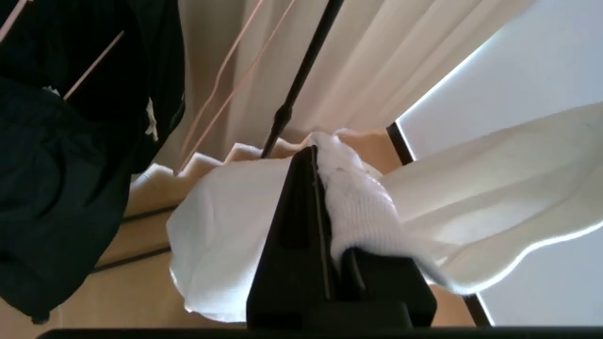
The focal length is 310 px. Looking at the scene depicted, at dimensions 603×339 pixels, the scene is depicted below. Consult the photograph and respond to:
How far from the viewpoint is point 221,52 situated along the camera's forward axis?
82.7cm

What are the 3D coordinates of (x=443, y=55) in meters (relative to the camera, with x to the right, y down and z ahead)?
(0.580, -0.454, 1.236)

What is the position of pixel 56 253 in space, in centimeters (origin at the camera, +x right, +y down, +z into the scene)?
(-42.1, 14.9, 53.9)

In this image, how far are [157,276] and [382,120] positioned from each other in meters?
1.316

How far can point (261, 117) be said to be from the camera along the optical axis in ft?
4.147

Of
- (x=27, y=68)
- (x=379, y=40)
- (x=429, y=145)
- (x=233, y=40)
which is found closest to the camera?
(x=27, y=68)

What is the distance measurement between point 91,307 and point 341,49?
126.8 cm

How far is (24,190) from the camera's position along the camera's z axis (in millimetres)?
377

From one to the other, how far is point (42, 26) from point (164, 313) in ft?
3.682

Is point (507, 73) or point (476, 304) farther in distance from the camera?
point (476, 304)

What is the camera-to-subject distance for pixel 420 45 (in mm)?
1129

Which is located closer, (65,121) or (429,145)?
(65,121)

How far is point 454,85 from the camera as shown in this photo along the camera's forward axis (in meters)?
1.393

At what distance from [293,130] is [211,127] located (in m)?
0.419

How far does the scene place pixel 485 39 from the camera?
120.3 centimetres

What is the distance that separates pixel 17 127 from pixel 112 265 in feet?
3.380

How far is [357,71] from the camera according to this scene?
1149mm

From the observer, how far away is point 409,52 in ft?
3.766

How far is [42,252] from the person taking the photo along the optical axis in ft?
1.696

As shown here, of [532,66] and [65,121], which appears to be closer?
[65,121]

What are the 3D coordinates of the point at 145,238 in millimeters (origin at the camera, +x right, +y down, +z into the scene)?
(-622, 286, 1266)

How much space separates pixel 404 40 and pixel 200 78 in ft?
2.274

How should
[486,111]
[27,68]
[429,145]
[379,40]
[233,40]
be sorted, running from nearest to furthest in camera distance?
[27,68], [233,40], [379,40], [486,111], [429,145]
